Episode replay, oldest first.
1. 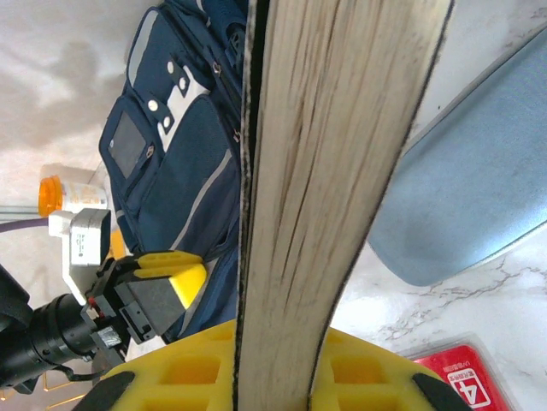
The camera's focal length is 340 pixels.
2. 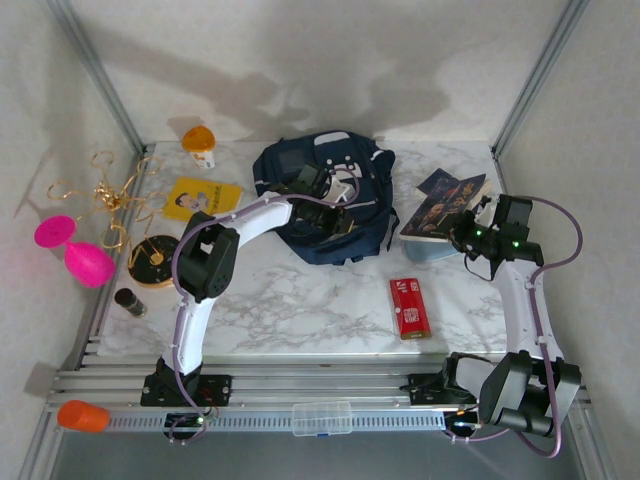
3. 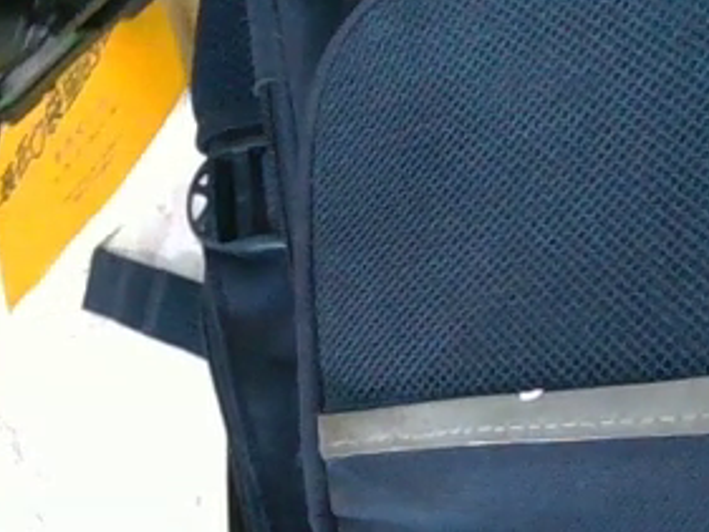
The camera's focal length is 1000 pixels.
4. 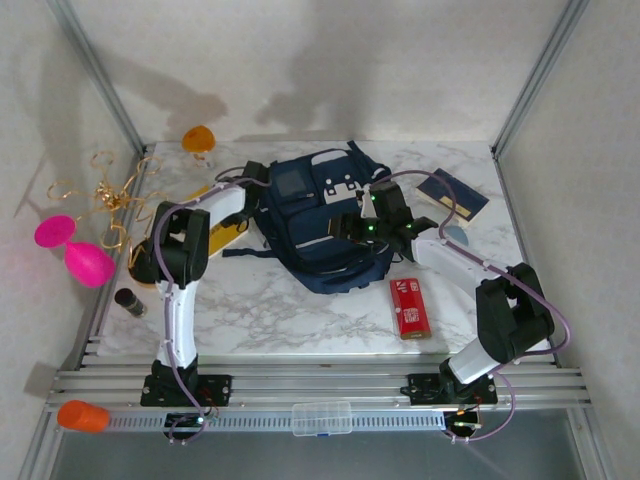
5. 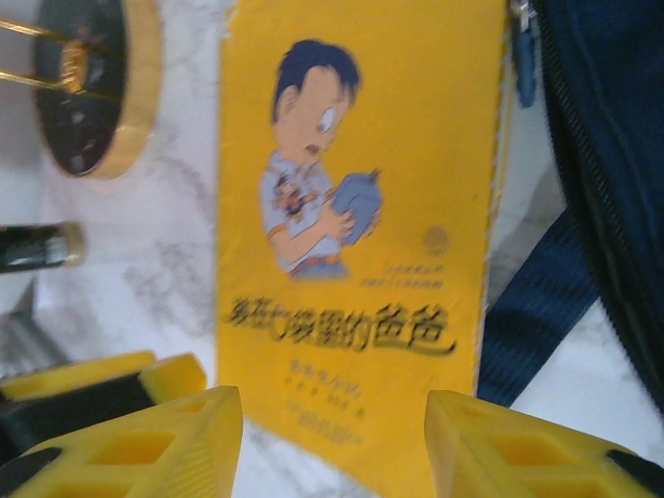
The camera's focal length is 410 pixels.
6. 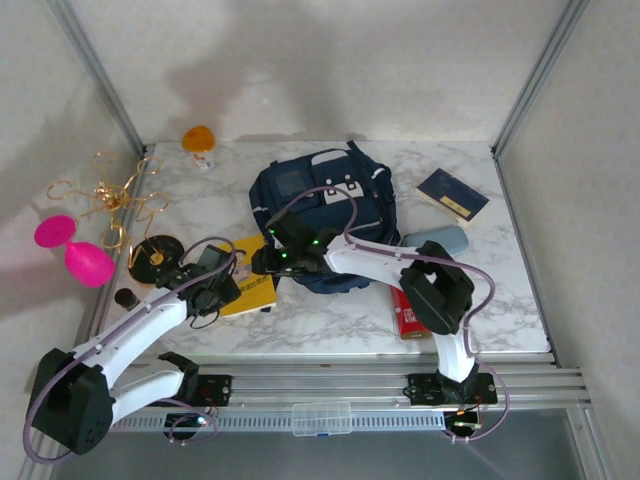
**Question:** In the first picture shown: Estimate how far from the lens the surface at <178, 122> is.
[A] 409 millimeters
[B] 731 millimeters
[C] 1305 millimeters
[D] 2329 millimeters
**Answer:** [A] 409 millimeters

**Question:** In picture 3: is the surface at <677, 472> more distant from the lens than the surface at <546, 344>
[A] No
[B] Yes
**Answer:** [A] No

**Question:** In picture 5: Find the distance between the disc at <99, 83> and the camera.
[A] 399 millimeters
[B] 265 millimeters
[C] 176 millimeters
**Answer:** [B] 265 millimeters

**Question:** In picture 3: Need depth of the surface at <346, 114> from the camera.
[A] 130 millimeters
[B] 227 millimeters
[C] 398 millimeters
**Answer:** [B] 227 millimeters

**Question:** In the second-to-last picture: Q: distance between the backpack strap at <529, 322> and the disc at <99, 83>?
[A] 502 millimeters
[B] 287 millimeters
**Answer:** [B] 287 millimeters

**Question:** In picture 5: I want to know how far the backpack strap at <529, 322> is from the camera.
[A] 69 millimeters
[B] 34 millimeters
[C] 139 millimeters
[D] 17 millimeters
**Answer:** [C] 139 millimeters

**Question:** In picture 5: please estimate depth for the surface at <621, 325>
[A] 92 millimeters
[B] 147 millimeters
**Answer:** [A] 92 millimeters

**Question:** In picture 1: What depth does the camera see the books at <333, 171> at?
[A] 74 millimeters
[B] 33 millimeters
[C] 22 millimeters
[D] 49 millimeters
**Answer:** [D] 49 millimeters

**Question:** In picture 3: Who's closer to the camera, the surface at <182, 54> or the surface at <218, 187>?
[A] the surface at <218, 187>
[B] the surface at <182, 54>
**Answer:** [A] the surface at <218, 187>

